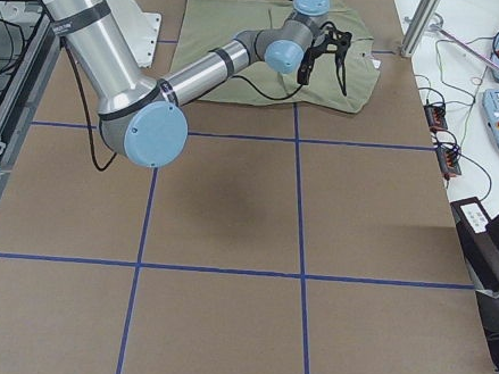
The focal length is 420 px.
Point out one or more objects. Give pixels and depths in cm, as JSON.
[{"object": "long reacher grabber tool", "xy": [438, 22], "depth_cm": 168.8}]
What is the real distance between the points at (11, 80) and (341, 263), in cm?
205.2
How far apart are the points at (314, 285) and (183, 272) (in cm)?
31.1
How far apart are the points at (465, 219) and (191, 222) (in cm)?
73.4
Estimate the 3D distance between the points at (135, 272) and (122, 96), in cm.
50.3
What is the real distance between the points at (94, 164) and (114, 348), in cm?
48.8
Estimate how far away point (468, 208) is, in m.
1.150
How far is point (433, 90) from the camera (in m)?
1.461
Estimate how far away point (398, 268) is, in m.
1.013
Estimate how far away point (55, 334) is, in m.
0.927
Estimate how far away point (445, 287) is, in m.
0.983
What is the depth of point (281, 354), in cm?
90.9
